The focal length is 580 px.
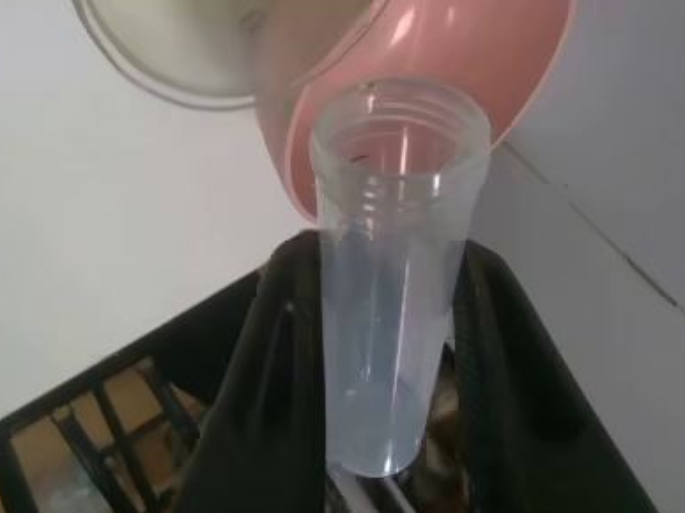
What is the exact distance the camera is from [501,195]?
50.4cm

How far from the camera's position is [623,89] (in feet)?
1.095

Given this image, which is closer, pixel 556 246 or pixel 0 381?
pixel 0 381

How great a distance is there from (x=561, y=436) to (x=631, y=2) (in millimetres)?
295

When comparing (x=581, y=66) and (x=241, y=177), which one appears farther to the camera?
(x=581, y=66)

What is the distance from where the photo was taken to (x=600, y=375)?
50.9 centimetres

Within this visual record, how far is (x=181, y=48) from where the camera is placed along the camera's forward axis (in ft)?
0.797

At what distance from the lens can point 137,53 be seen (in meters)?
0.233

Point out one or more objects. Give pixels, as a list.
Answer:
- clear test tube (395, 276)

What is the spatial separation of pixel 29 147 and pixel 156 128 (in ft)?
0.179

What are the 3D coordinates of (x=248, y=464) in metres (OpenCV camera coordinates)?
(-0.013, 0.028, 0.077)

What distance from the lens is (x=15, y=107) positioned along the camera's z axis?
0.219 meters

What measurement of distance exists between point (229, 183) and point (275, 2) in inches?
4.69

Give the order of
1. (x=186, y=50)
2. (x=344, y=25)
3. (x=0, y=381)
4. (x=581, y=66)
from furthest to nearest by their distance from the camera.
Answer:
(x=581, y=66)
(x=0, y=381)
(x=186, y=50)
(x=344, y=25)

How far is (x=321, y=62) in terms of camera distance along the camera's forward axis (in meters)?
0.188

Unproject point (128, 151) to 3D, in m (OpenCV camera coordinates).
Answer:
(-0.099, -0.048, 0.266)

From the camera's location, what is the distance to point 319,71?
0.190 metres

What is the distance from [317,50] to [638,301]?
333 mm
